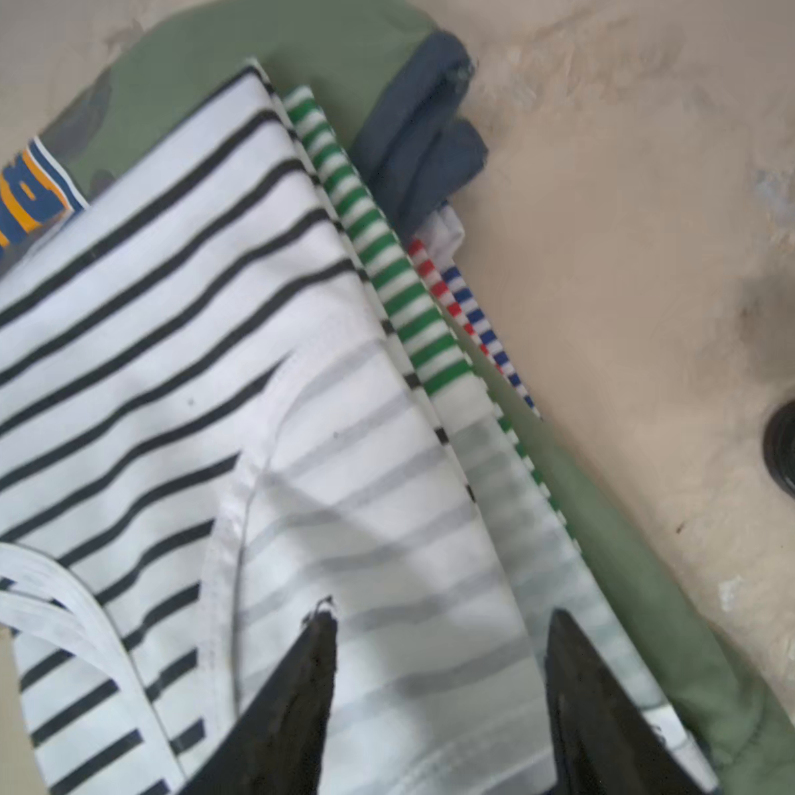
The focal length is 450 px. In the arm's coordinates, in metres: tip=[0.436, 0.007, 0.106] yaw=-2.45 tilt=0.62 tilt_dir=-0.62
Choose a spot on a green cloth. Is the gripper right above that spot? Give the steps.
Green cloth: at (723, 699)
Where the gripper would land: (465, 599)
Offset right in the picture ≈ 0.078 m
Offset up in the picture ≈ -0.034 m
Picture right, in the arm's axes = (cos(yaw), sin(yaw)) = (cos(-2.45), sin(-2.45)) = (-0.770, -0.638)
Picture up, in the arm's axes = (-sin(yaw), cos(yaw)) = (0.638, -0.770)
Move = offset right × picture right + offset up × picture up = 0.078 × (-0.770, -0.638) + (-0.034) × (0.638, -0.770) = (-0.082, -0.024) m
Goal = tip + move = (0.436, 0.007) + (-0.082, -0.024) = (0.354, -0.017) m
Length of the move = √((-0.082)² + (-0.024)²) = 0.085 m
Lined up (within 0.02 m)? 0.085 ≥ 0.02, so no
